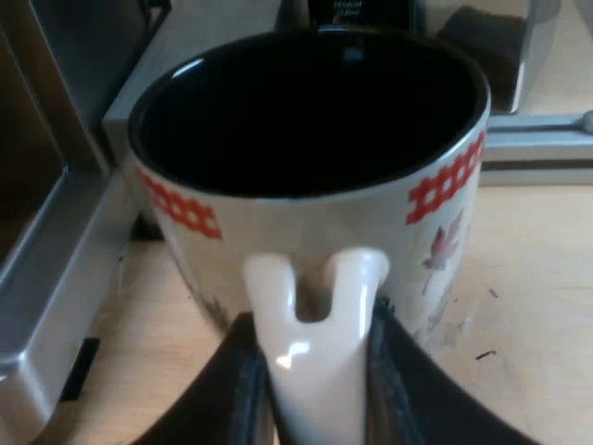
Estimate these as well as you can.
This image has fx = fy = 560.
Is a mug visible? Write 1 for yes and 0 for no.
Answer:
1
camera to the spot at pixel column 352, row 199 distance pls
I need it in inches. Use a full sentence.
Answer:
The spot at pixel column 352, row 199 is at a depth of 4.1 inches.
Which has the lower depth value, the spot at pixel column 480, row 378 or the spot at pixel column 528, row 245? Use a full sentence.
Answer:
Between the spot at pixel column 480, row 378 and the spot at pixel column 528, row 245, the one closer to the camera is the spot at pixel column 480, row 378.
